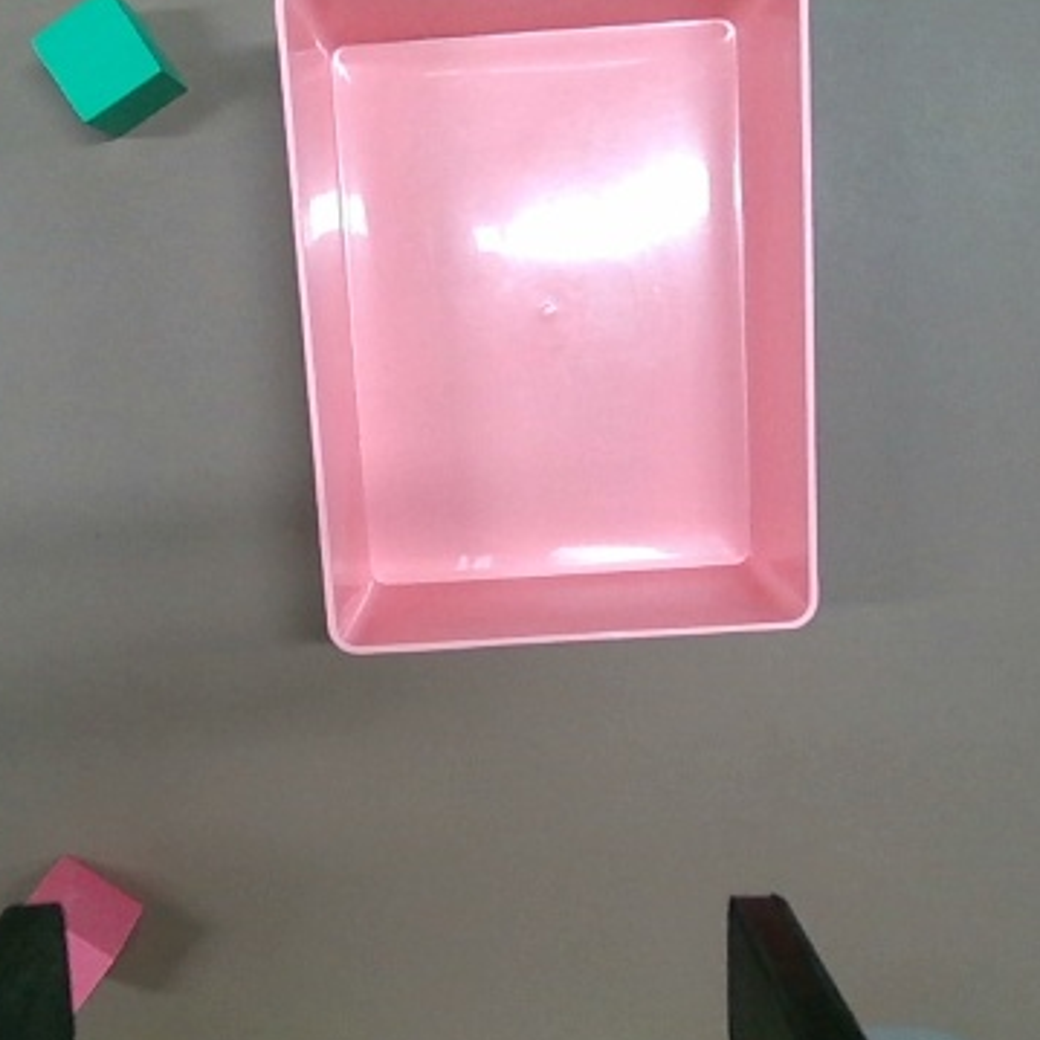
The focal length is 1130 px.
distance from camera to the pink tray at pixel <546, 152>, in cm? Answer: That's 60.6 centimetres.
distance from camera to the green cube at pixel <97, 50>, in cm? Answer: That's 55.8 centimetres.
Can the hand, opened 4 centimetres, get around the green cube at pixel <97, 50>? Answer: No
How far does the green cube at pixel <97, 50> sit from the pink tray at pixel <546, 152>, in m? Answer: It's about 0.235 metres.
